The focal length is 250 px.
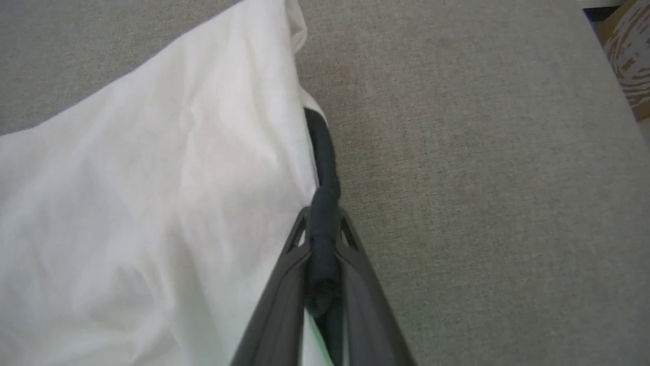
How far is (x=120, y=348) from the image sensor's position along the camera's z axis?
0.464ft

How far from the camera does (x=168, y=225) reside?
133 mm

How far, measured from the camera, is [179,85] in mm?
151

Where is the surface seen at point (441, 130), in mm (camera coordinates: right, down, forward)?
(73, -31, 154)

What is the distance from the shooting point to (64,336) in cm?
14.4

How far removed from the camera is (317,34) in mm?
174

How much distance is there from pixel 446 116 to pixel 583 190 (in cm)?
9.3

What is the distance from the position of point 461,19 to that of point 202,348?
27.5 centimetres

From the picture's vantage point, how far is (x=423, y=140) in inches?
6.01

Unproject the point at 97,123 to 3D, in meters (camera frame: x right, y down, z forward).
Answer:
(-0.142, -0.036, 0.153)

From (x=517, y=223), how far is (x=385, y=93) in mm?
110

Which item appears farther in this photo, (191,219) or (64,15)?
(64,15)

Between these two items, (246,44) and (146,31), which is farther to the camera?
(146,31)

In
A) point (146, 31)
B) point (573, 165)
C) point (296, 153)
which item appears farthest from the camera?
point (146, 31)

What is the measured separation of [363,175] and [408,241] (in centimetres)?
4.5

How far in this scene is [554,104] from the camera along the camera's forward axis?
0.159 metres

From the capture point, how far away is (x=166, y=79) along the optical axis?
0.492ft
